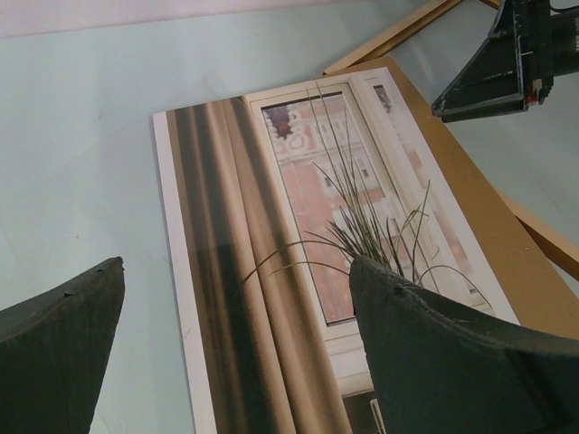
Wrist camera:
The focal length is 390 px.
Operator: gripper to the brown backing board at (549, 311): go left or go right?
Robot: right
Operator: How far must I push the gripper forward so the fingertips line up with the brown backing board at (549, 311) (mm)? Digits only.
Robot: 83
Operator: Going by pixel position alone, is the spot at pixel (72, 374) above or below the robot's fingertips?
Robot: below
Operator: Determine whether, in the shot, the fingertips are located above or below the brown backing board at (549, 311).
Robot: above
